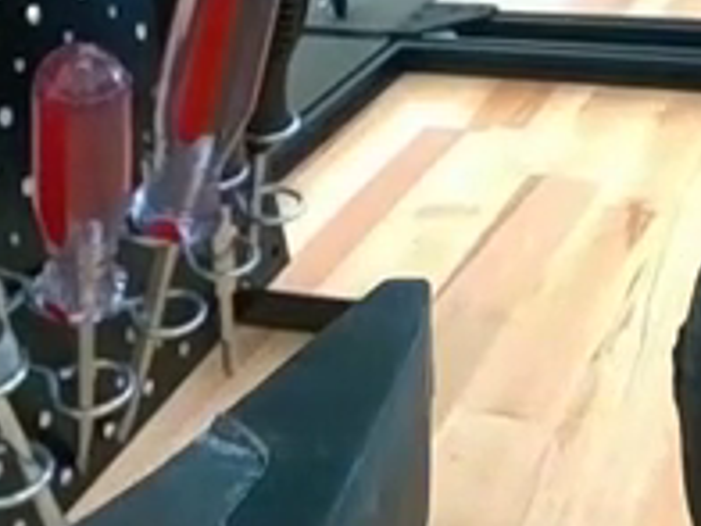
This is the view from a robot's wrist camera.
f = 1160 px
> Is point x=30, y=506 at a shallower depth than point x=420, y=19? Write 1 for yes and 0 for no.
1
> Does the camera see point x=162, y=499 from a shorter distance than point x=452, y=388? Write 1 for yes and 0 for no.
1
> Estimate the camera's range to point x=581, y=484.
0.426 m
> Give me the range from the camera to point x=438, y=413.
0.475 m
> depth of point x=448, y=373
0.497 m
